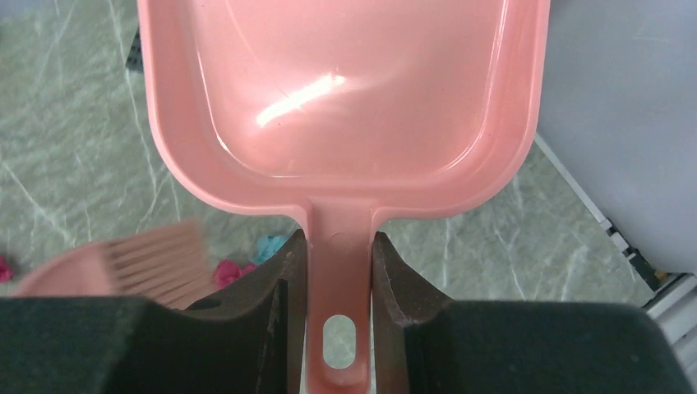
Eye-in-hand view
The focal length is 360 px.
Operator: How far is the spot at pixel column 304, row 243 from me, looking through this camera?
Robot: about 12.8 centimetres
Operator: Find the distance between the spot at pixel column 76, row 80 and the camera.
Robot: about 42.7 centimetres
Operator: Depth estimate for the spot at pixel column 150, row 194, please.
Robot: about 39.9 centimetres
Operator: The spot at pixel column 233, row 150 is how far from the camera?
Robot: about 15.1 centimetres
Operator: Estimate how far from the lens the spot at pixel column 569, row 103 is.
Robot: about 38.9 centimetres
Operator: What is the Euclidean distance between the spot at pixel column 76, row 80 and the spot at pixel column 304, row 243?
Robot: about 46.4 centimetres
